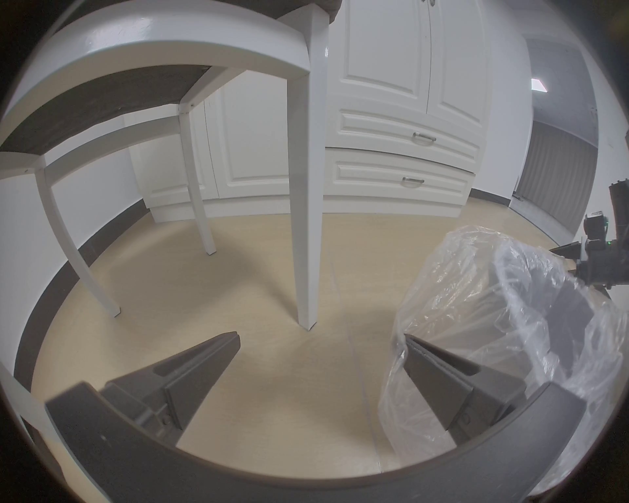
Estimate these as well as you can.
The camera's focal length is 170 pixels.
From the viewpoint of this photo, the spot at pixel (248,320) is 11.9 in away.
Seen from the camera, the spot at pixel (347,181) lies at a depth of 24.5 in.
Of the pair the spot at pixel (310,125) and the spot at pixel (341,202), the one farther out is the spot at pixel (341,202).
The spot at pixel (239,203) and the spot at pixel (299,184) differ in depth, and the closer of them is the spot at pixel (299,184).
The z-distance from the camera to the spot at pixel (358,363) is 9.6 in.
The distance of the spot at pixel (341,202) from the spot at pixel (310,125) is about 23.3 in.
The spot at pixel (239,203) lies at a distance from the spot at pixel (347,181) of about 17.2 in.
